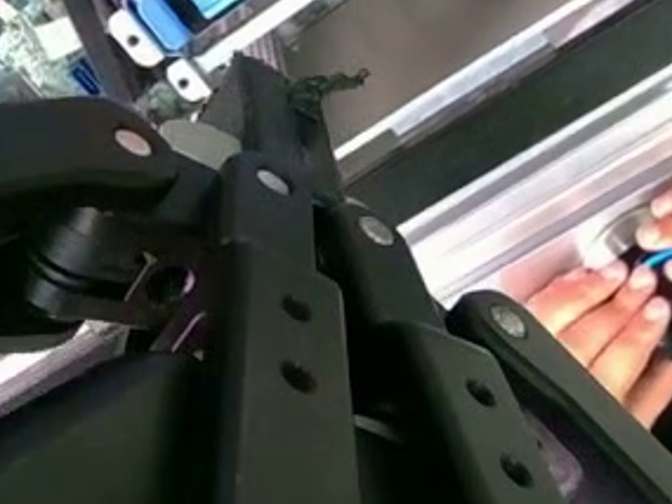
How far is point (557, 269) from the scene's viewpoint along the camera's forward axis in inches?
19.74

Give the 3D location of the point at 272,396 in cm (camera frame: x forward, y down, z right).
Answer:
(8.1, 1.2, -0.6)

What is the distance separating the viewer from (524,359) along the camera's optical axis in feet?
0.39

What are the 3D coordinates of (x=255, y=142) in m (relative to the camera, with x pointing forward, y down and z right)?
(0.138, -0.016, -0.012)

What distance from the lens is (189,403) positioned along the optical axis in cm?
8.6

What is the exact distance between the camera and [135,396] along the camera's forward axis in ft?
0.27

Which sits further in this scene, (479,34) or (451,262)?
(451,262)

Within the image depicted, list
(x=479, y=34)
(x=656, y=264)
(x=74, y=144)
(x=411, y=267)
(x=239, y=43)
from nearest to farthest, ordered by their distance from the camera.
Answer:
(x=74, y=144), (x=411, y=267), (x=239, y=43), (x=479, y=34), (x=656, y=264)

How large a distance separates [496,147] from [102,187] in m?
0.17

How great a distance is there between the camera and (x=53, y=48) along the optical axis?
0.38 meters

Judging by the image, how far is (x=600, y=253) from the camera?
49.6cm

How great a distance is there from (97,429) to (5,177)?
0.100 ft

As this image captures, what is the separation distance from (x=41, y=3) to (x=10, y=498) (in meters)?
0.34

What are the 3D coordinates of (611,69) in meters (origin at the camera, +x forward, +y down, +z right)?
(0.244, -0.046, 0.068)

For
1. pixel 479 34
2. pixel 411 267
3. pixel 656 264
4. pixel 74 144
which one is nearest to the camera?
pixel 74 144

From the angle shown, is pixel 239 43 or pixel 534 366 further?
pixel 239 43

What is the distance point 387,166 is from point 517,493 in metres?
0.17

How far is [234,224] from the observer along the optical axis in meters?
0.11

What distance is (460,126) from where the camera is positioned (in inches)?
9.77

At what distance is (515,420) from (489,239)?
0.39 meters

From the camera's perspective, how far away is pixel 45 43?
377 millimetres

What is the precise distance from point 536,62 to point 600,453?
5.90 inches

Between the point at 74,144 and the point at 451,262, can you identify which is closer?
the point at 74,144
